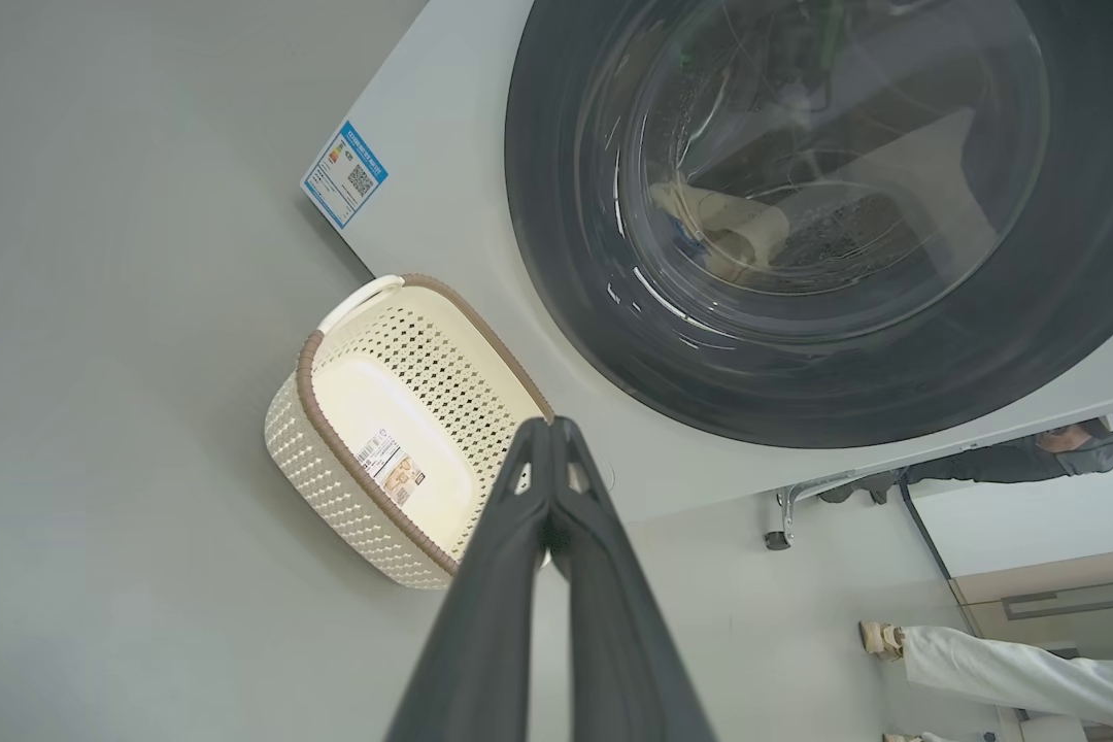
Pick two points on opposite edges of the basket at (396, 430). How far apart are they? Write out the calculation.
Actual size: about 24.7 cm
Edge pixels: (336, 530), (471, 309)
Size in the image = sqrt((471 - 336)^2 + (530 - 309)^2) = 259 px
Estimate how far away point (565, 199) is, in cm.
42.9
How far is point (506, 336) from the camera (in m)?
0.564
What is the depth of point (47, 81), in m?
0.469
